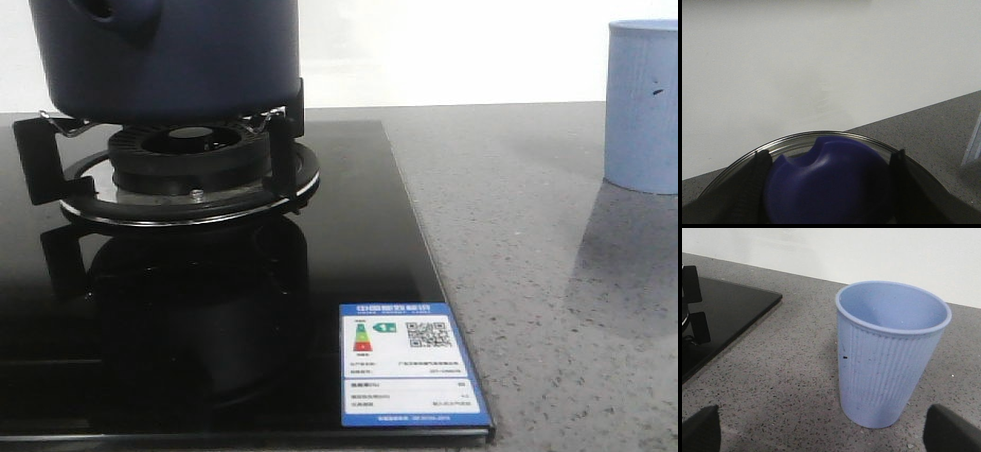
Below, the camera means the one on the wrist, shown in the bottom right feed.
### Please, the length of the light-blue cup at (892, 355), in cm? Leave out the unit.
11.8

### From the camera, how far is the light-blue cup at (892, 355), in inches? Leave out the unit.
7.2

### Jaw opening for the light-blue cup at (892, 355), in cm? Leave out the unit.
6.8

